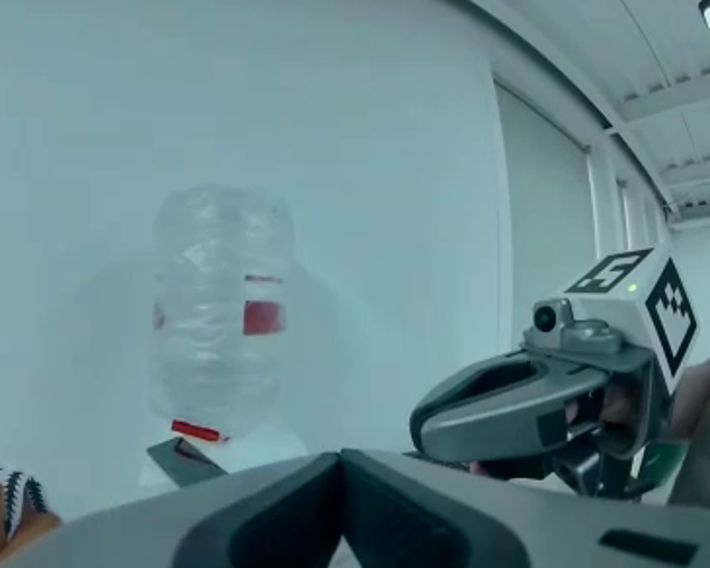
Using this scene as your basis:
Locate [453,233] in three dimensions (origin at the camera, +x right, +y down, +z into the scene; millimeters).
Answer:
(361, -188, 1054)

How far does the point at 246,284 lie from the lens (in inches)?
18.41

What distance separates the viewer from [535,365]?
0.538 ft

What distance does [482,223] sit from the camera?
1.14 metres

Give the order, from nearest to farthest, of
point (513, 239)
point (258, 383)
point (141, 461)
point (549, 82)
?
point (258, 383) → point (141, 461) → point (513, 239) → point (549, 82)

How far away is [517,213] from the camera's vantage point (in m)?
1.47

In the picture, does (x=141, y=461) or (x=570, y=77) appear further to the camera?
(x=570, y=77)

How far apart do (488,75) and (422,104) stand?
0.61m

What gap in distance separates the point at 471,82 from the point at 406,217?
846 millimetres

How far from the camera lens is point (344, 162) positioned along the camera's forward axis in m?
0.88

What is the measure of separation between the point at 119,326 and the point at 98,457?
13.99 inches

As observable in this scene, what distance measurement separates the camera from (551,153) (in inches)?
70.31

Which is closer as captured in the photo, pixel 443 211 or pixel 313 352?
pixel 313 352

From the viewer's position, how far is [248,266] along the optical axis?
1.550 ft

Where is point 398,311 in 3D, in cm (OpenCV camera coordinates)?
(13.9, 8.6, 92.4)

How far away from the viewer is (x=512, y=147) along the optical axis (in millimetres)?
1527

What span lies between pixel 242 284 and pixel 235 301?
0.03m

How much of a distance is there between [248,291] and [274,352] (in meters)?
0.12

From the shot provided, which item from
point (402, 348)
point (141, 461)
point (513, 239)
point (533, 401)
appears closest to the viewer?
point (533, 401)

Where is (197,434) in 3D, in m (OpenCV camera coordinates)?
(-0.272, 0.260, 0.433)

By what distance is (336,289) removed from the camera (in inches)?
32.79

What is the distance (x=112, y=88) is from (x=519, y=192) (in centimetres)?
182.1

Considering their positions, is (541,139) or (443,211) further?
(541,139)
